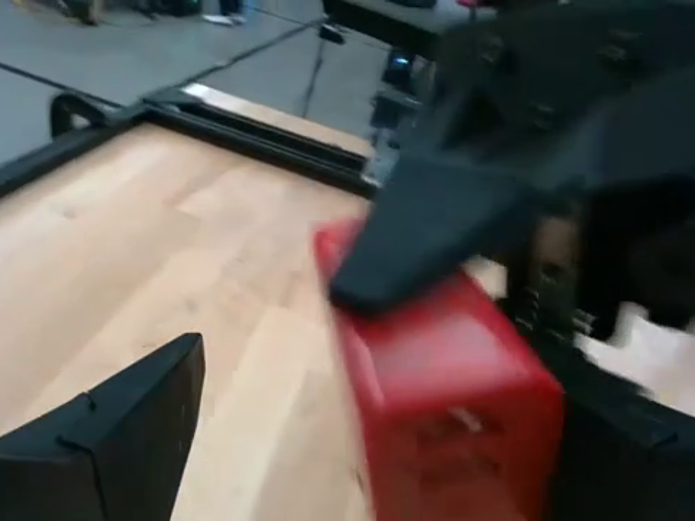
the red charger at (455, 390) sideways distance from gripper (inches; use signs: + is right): +0.5
